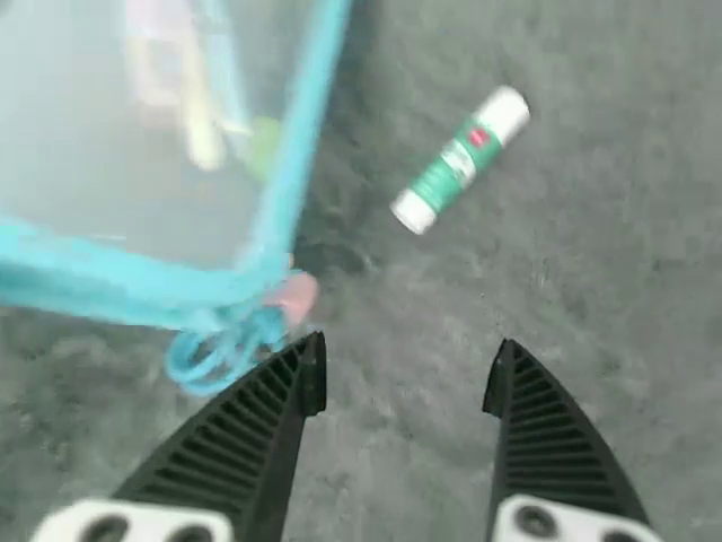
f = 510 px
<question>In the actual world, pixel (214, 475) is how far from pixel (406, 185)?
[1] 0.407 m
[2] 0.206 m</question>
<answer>[2]</answer>
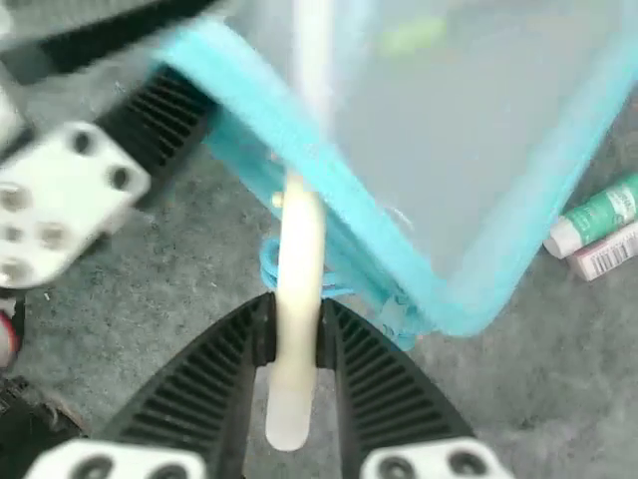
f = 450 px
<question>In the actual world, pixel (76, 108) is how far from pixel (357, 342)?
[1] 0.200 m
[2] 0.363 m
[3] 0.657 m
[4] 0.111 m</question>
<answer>[1]</answer>
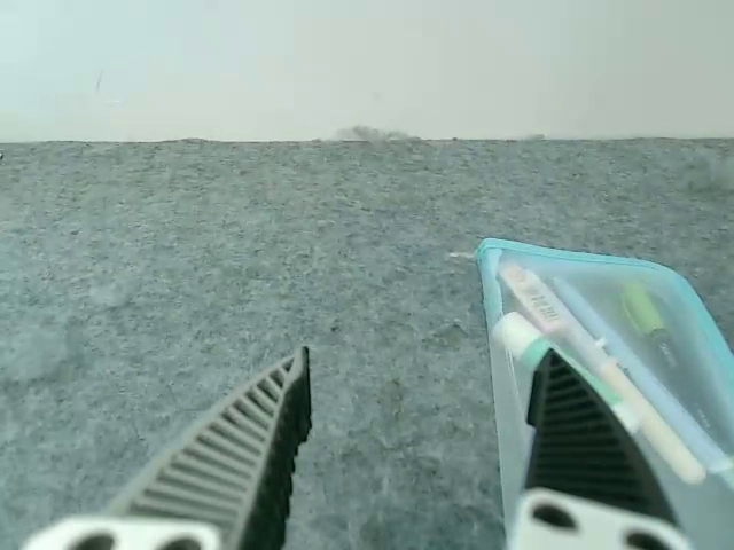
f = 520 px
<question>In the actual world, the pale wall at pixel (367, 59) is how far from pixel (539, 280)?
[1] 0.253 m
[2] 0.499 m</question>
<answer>[1]</answer>
